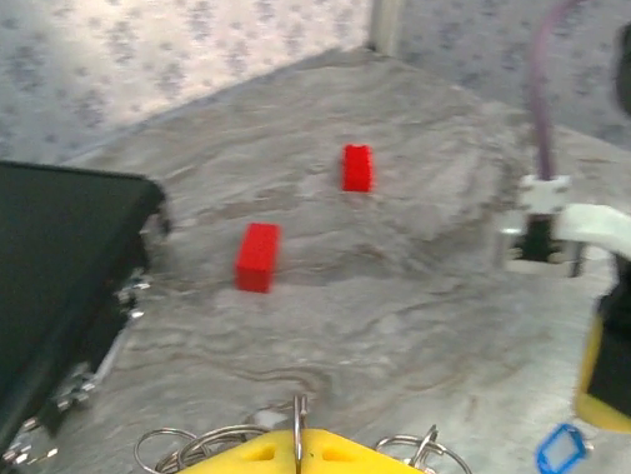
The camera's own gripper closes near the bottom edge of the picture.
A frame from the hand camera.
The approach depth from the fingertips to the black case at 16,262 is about 10.0 in.
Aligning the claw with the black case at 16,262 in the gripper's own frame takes 8.0 in left and 2.9 in down.
